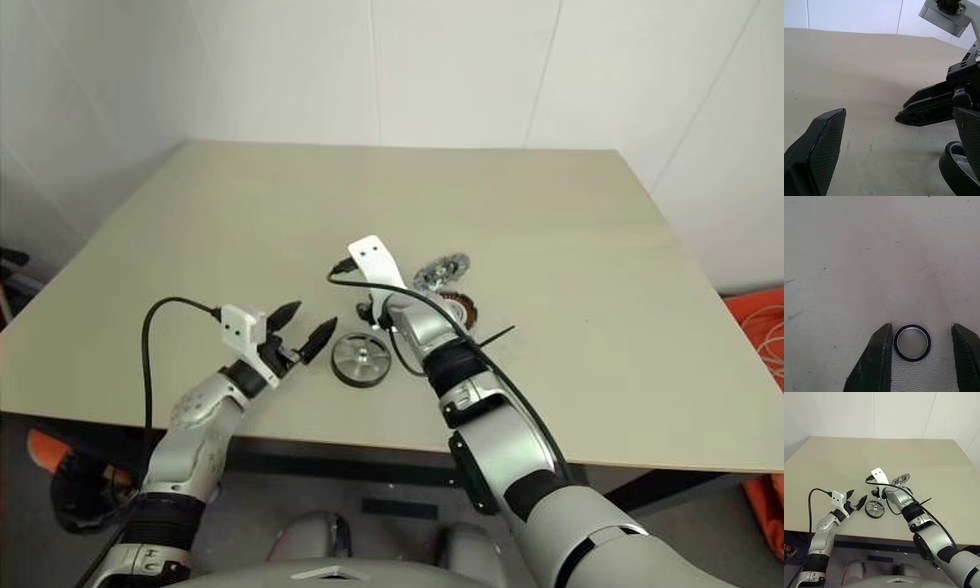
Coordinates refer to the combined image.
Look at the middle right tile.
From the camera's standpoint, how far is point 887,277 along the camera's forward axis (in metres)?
0.12

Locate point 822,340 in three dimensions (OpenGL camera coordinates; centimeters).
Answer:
(-3.1, -2.4, -11.1)

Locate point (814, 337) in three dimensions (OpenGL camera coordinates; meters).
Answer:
(-0.035, -0.023, -0.112)

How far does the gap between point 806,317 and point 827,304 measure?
13 millimetres

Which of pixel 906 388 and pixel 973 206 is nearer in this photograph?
pixel 906 388

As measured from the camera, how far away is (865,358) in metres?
0.07

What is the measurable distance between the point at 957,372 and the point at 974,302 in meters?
0.04

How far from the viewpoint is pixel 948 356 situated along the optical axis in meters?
0.10

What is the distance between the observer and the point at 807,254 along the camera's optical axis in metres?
0.13

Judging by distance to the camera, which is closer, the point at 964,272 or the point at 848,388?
the point at 848,388

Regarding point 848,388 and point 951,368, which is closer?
point 848,388

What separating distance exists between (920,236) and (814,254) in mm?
65

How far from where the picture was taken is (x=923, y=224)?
0.426ft

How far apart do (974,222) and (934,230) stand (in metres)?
0.03

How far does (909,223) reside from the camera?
13.1 centimetres

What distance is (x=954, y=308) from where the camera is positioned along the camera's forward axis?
0.11 metres

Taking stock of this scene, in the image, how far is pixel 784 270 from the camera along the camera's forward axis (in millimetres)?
128
